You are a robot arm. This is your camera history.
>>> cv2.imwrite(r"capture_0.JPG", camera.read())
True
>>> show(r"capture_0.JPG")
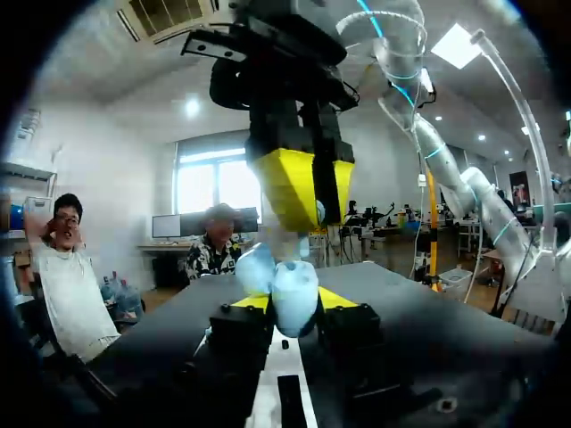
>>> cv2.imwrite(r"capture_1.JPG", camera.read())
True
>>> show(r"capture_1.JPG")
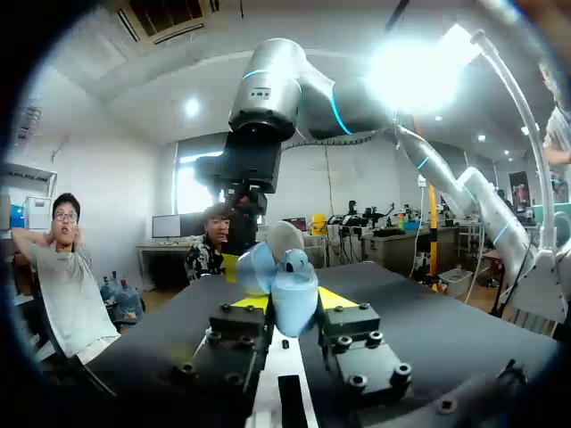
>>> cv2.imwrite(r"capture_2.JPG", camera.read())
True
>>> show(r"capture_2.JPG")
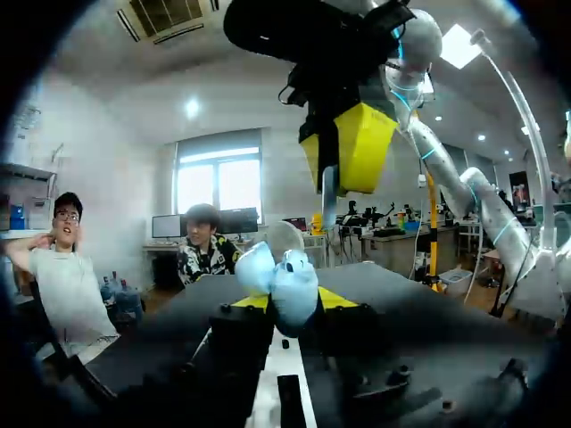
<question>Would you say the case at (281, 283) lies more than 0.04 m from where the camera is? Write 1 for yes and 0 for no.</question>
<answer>1</answer>
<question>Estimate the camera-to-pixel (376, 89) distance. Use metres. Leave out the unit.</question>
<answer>0.07</answer>
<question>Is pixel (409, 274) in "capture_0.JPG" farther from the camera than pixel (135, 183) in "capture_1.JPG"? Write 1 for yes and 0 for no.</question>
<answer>0</answer>
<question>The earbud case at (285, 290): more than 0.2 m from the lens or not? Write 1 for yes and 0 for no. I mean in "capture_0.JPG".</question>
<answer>0</answer>
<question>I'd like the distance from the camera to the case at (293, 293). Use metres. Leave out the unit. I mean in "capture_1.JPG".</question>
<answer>0.09</answer>
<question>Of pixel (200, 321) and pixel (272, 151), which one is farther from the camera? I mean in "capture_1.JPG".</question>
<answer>pixel (200, 321)</answer>
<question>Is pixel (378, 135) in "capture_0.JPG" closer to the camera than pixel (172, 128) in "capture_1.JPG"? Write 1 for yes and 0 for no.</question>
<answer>0</answer>
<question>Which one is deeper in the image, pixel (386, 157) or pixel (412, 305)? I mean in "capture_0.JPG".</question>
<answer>pixel (386, 157)</answer>
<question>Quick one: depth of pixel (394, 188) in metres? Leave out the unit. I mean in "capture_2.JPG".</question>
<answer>2.73</answer>
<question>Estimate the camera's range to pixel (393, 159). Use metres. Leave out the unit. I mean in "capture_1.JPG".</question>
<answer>2.75</answer>
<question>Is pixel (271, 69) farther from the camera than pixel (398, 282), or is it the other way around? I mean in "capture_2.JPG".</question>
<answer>pixel (271, 69)</answer>
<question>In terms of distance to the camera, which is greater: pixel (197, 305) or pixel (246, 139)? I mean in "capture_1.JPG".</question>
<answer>pixel (197, 305)</answer>
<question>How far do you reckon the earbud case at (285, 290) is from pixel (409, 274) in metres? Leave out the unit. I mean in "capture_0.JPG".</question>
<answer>1.75</answer>
